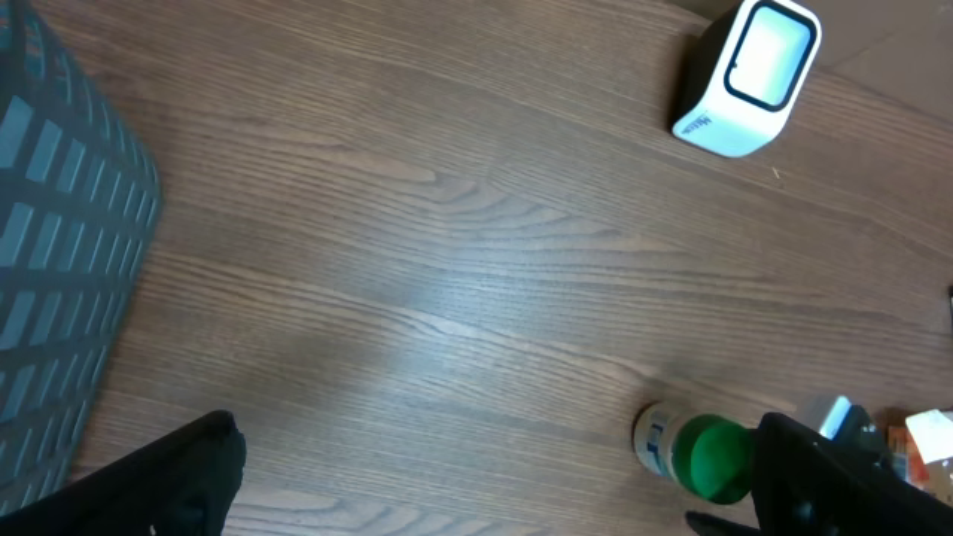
three-part fingertip move to the bottle @ (693, 445) = right: 0.16 meters / down: 0.21 meters / forward: 0.20 meters
side offset from the gripper to the grey basket @ (81, 200) = left: 0.20 meters
the grey basket @ (81, 200) approach depth from the fingertips = 0.16 meters
